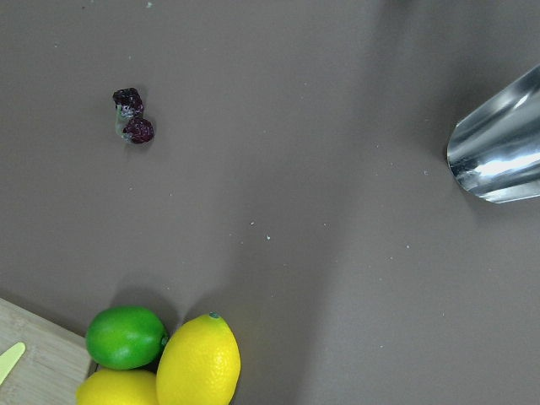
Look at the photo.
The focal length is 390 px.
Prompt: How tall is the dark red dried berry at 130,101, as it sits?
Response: 1.9 centimeters

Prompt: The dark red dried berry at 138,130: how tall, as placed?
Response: 1.7 centimeters

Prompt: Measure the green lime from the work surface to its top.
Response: 4.8 centimeters

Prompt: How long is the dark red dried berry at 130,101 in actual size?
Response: 2.7 centimeters

